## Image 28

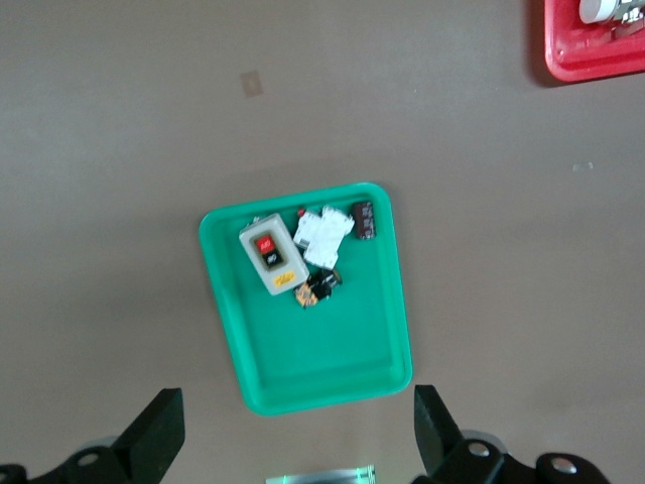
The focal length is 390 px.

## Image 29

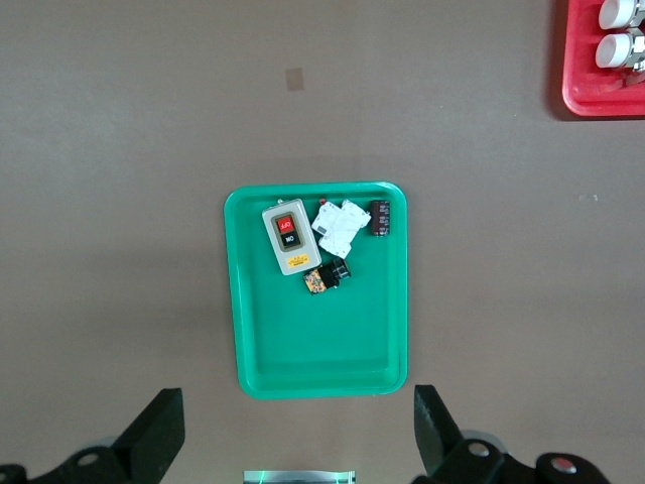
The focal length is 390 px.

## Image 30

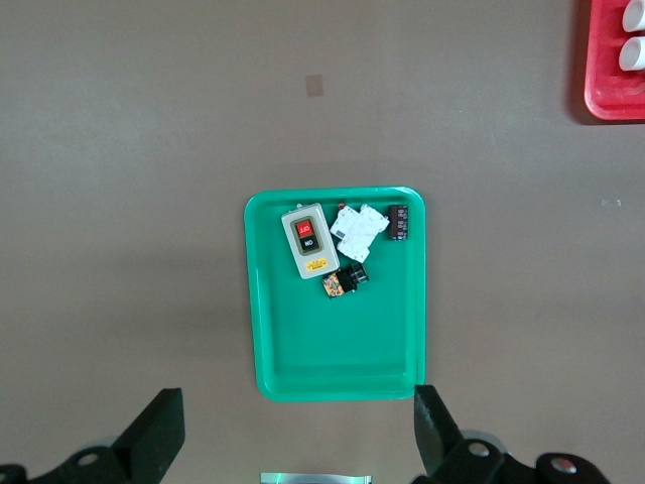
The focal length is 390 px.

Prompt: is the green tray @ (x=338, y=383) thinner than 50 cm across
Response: yes

